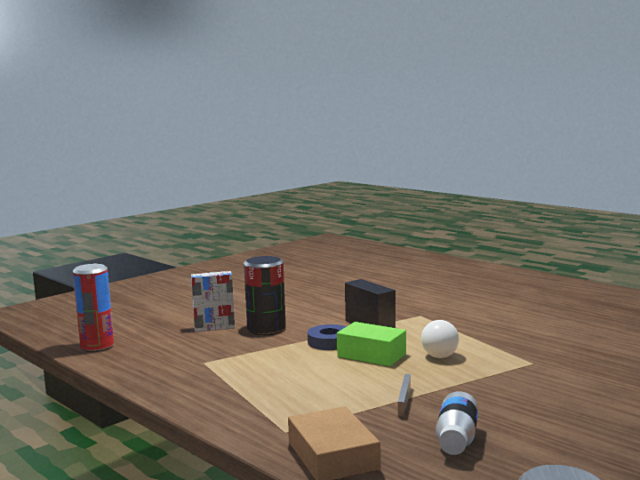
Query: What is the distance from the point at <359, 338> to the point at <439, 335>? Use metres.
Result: 0.118
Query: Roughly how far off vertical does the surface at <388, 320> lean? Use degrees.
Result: 0
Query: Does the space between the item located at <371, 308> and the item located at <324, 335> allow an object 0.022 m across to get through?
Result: yes
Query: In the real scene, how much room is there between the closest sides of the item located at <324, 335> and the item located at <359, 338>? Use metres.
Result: 0.007
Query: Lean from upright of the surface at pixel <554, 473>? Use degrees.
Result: 90
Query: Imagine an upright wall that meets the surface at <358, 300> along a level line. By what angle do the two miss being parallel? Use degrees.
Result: 0
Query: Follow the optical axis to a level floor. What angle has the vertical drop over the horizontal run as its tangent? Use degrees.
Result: 12
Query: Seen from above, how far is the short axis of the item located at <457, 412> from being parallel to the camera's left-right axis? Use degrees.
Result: 16
